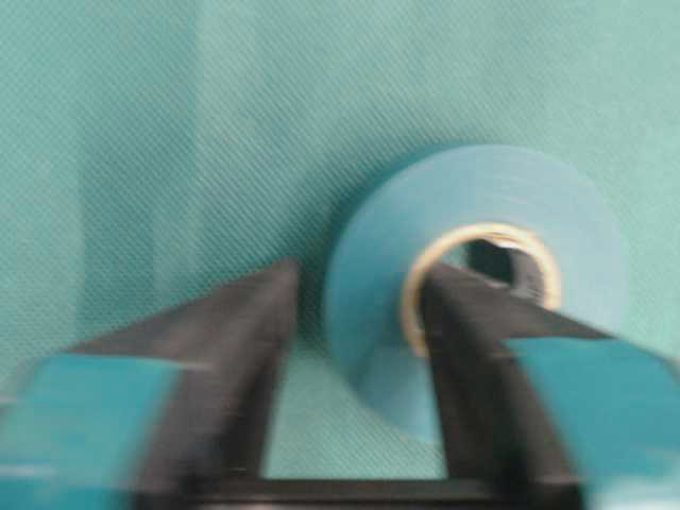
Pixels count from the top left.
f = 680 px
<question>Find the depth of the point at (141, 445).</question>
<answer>7.4 centimeters</answer>
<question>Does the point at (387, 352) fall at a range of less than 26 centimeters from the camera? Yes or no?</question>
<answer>Yes</answer>
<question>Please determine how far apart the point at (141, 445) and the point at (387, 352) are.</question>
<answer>7.6 centimeters</answer>
